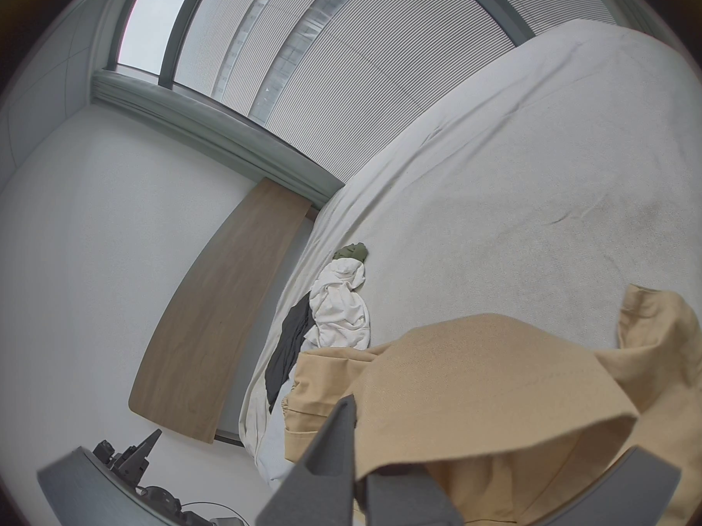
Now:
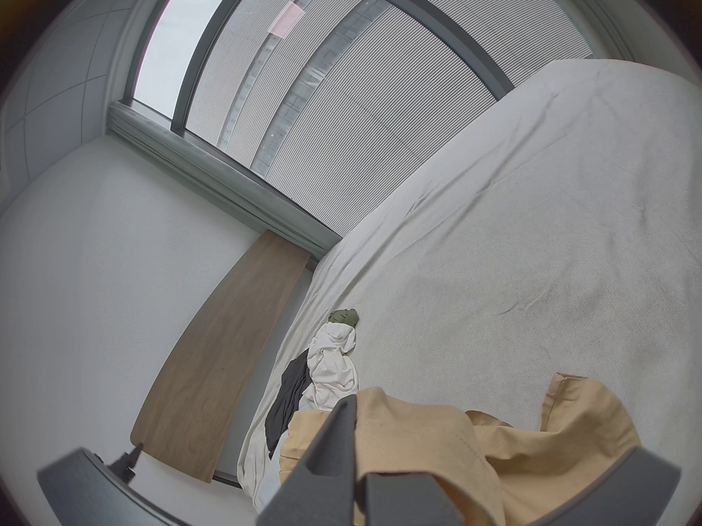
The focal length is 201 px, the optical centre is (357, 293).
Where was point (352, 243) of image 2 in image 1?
[358, 183]
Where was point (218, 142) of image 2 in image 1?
[211, 92]
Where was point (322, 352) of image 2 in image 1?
[326, 289]
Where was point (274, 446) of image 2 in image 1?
[274, 399]
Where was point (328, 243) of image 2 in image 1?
[331, 190]
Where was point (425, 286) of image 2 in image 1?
[450, 206]
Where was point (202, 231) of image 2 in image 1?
[195, 182]
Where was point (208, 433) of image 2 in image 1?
[208, 390]
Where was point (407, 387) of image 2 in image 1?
[434, 317]
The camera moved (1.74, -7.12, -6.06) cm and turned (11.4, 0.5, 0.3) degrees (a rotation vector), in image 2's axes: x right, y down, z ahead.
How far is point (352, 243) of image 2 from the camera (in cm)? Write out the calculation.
In image 1: (358, 183)
Lens distortion: too large to triangulate
Estimated depth ≈ 105.5 cm
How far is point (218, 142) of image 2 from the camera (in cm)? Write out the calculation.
In image 1: (211, 92)
Lens distortion: too large to triangulate
Estimated depth ≈ 105.6 cm
